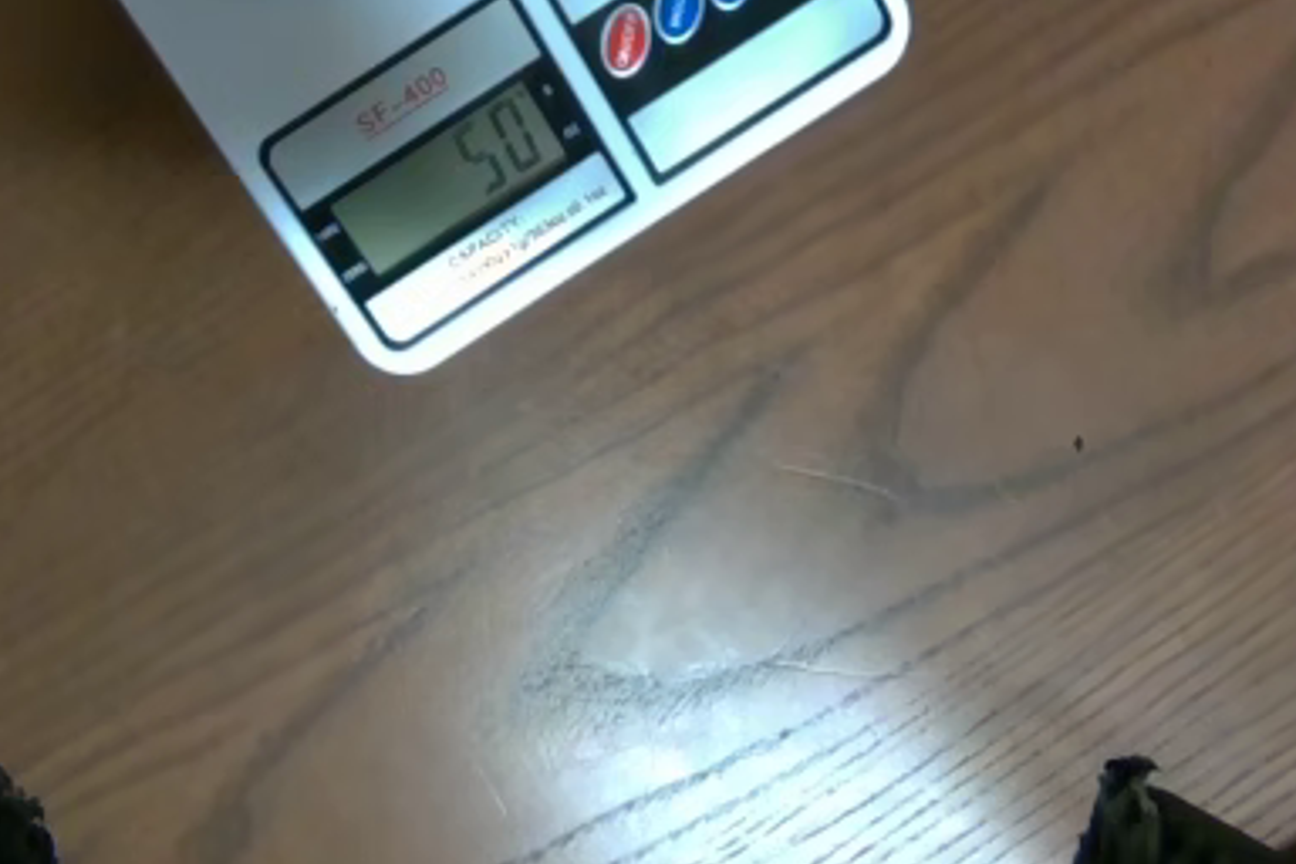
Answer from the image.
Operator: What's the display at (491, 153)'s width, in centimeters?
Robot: 2.0cm
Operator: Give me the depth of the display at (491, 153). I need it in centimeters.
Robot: 24.8cm
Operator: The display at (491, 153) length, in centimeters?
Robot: 5.0cm
